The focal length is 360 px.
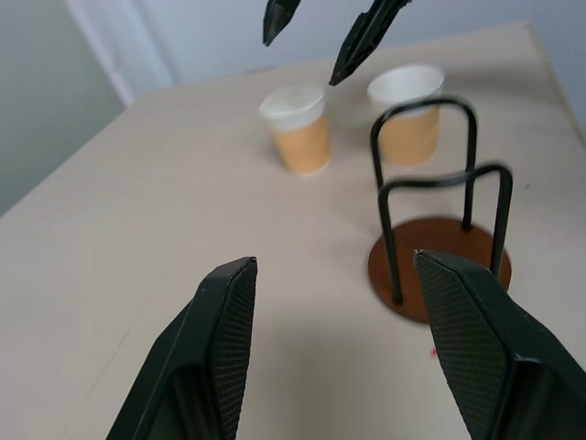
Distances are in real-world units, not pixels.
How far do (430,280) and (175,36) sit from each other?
37.30 inches

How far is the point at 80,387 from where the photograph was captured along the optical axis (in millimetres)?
289

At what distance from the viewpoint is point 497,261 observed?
22.9 centimetres

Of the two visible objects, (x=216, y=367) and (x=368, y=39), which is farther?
(x=368, y=39)

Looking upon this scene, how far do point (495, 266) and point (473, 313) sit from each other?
0.611 feet

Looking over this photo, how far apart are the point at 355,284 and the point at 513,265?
11.5 cm

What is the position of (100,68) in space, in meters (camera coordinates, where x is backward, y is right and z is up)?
(-0.904, -0.487, 0.388)

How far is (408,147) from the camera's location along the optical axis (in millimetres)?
359

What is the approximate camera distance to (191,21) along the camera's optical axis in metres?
0.828

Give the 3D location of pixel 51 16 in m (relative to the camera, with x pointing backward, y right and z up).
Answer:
(-0.806, -0.545, 0.464)

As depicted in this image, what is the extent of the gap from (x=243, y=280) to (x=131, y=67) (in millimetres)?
1026

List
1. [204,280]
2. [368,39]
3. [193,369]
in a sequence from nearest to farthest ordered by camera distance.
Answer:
[193,369], [204,280], [368,39]

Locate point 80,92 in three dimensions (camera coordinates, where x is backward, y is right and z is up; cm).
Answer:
(-86.0, -51.2, 31.1)

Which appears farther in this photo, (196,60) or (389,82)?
(196,60)

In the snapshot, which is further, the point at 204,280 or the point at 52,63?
the point at 52,63

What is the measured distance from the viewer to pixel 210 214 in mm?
404

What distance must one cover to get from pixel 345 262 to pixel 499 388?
237 mm

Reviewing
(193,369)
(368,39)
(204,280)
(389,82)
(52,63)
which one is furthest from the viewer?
(52,63)

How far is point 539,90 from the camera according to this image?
40.9 cm

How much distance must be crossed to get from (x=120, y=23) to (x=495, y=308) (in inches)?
40.87

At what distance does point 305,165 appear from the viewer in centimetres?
40.7

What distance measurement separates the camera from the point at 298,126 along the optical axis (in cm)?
38.0

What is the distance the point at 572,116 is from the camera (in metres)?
0.363
